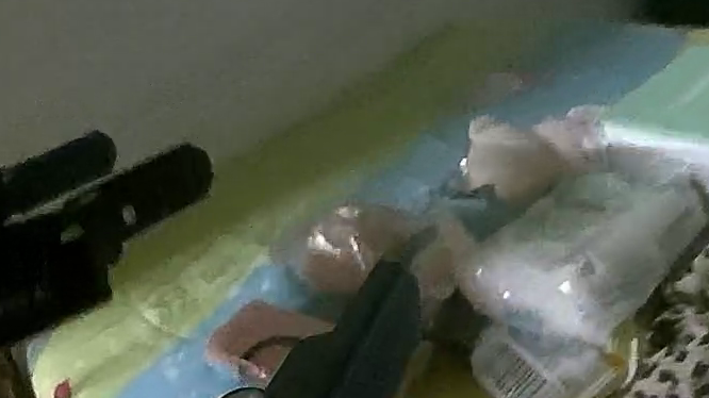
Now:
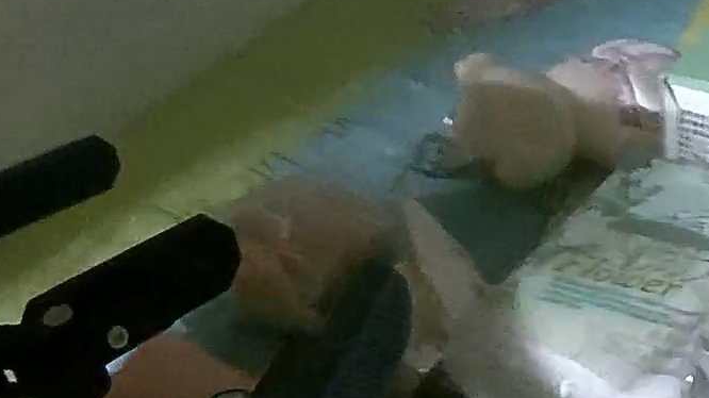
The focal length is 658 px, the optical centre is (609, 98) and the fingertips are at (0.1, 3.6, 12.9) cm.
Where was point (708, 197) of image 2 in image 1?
[613, 187]
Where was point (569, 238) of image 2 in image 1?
[530, 214]
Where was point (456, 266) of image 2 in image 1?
[464, 238]
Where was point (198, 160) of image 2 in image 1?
[276, 198]
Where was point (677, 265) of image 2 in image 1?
[587, 218]
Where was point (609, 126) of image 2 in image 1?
[576, 162]
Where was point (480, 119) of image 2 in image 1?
[485, 158]
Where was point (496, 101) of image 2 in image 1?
[496, 145]
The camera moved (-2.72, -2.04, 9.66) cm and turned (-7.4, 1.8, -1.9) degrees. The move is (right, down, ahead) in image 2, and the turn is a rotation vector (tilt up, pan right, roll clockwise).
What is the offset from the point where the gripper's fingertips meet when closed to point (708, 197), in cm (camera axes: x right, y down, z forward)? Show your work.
Match in image 1: (613, 187)
Lens distortion: small
Corrected for the turn = (613, 187) rotated by (7.4, -1.8, 1.9) degrees = (591, 101)
Disparity in x = 591 − 708 = -117 px
Pixels from centre = 591 − 609 = -18 px
Depth = (focal length × move right − pixels from centre × move ahead) / disparity = (658 × (-2.72) − (-18) × 9.66) / (-117) = (-1789.76 − (-173.88)) / (-117) = -1615.88 / (-117) = 13.8 cm
Right of the camera = (x − centre x) × depth / focal length = (708 − 609) × 13.8 / 658 = 2.1 cm
Down from the camera = (y − centre y) × depth / focal length = (197 − 98) × 13.8 / 658 = 2.1 cm
From the fingertips = (right, down, depth) − fingertips = (2.1, 2.1, 13.8) − (0.1, 3.6, 12.9) = (2.0, -1.5, 0.9) cm
If I closed now, would that point be between the fingertips? maybe
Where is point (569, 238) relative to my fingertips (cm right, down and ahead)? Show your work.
Match in image 1: (530, 214)
Lens distortion: small
Corrected for the turn = (530, 214) rotated by (7.4, -1.8, 1.9) degrees = (508, 125)
Disparity in y = 125 − 238 = -113 px
Pixels from centre = 125 − 98 = 27 px
Depth = (focal length × move down − pixels from centre × move ahead) / disparity = (658 × (-2.04) − 27 × 9.66) / (-113) = (-1342.32 − 260.82) / (-113) = -1603.14 / (-113) = 14.2 cm
Right of the camera = (x − centre x) × depth / focal length = (569 − 609) × 14.2 / 658 = -0.9 cm
Down from the camera = (y − centre y) × depth / focal length = (238 − 98) × 14.2 / 658 = 3.0 cm
From the fingertips = (right, down, depth) − fingertips = (-0.9, 3.0, 14.2) − (0.1, 3.6, 12.9) = (-1.0, -0.6, 1.3) cm
If I closed now, would that point be between the fingertips? maybe
